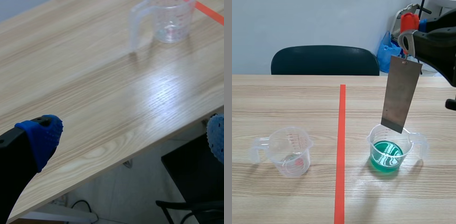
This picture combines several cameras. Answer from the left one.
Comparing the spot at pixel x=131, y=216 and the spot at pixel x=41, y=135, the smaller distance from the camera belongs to the spot at pixel x=41, y=135.
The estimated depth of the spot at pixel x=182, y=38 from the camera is 0.371 m.
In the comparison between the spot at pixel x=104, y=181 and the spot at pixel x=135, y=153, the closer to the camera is the spot at pixel x=135, y=153.
